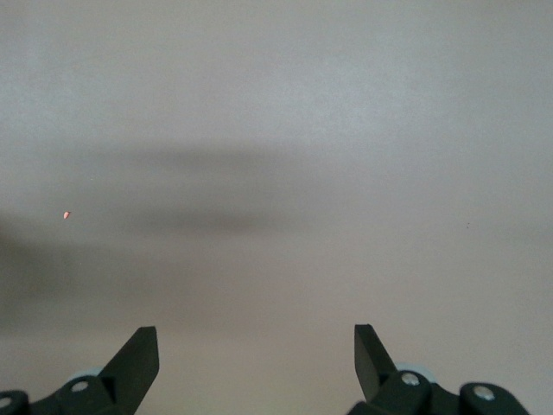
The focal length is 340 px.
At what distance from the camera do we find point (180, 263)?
22.15 inches

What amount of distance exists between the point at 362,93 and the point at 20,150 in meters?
0.539

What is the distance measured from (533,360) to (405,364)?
0.225m

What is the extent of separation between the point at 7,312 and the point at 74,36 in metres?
0.487

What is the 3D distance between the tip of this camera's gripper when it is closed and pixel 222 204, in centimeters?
38.7

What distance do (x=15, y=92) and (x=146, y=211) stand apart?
260 mm

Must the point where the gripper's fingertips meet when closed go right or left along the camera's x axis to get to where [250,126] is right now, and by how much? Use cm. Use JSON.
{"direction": "left", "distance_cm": 3.2}

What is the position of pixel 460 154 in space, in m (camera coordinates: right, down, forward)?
(0.279, -0.083, 0.508)

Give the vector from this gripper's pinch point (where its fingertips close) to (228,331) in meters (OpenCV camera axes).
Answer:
(-0.078, 0.158, 0.427)

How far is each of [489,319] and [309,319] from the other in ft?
1.019

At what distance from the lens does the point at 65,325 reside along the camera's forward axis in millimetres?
596

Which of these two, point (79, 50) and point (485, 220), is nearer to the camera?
point (79, 50)

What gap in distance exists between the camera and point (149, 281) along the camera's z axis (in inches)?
22.51

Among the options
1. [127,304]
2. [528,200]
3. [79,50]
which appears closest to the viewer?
[79,50]

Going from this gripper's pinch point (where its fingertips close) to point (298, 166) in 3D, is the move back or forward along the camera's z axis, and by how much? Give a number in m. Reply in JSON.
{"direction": "forward", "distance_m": 0.355}

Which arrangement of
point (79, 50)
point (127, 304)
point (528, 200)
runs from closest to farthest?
point (79, 50) → point (528, 200) → point (127, 304)

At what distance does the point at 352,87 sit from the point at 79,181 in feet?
1.477

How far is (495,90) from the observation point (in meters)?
0.485

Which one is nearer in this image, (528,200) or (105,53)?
(105,53)

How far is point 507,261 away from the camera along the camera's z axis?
54.7cm

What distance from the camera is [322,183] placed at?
52.5cm

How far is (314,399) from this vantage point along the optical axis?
0.620 meters

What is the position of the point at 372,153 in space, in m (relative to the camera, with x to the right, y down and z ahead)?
(0.144, -0.085, 0.511)

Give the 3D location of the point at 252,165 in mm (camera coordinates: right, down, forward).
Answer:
(-40, -67, 520)

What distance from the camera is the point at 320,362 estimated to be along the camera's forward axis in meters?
0.601

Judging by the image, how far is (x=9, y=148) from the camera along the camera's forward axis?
52.3cm
